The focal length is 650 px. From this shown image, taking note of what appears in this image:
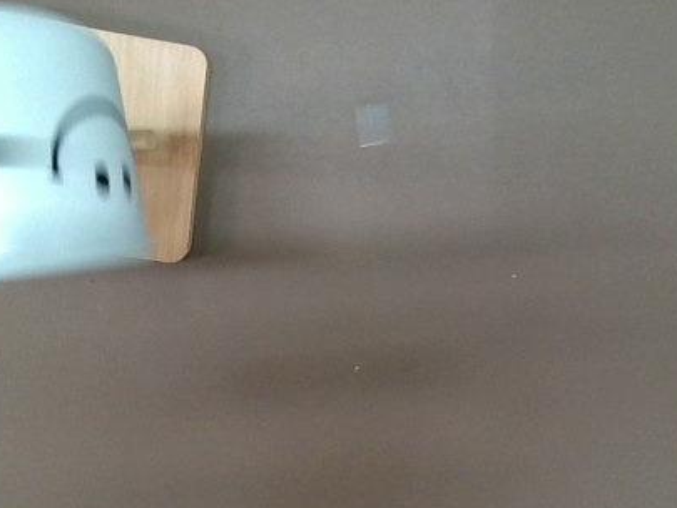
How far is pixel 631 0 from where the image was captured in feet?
1.577

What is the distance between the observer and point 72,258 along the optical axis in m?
0.231

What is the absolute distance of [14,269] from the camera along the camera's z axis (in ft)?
0.726

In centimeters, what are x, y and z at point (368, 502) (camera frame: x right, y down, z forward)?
(2.6, 21.5, 54.3)

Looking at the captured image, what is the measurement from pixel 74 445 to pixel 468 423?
333 mm

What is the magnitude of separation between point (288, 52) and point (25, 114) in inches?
11.66

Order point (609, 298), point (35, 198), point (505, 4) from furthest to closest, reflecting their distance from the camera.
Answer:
point (609, 298)
point (505, 4)
point (35, 198)

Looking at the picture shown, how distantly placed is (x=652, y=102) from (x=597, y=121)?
0.141 feet

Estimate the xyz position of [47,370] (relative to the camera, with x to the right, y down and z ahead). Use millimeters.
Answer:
(-238, 95, 528)

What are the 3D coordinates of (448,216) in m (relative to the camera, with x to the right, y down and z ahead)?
(0.086, -0.029, 0.506)

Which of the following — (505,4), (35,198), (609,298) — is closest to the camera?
(35,198)

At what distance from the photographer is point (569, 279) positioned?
20.15 inches

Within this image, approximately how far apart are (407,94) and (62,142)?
0.314 metres

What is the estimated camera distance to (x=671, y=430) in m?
0.530

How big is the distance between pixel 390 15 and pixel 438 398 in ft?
0.978

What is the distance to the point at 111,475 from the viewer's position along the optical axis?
542 mm

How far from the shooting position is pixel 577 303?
0.514 m

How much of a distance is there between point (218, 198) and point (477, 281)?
21.2cm

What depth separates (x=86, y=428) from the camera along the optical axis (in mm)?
535

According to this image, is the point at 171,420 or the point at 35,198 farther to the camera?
the point at 171,420

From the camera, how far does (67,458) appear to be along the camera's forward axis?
1.771 ft

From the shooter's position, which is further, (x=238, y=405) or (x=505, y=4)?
(x=238, y=405)

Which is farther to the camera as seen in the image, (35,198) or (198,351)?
(198,351)
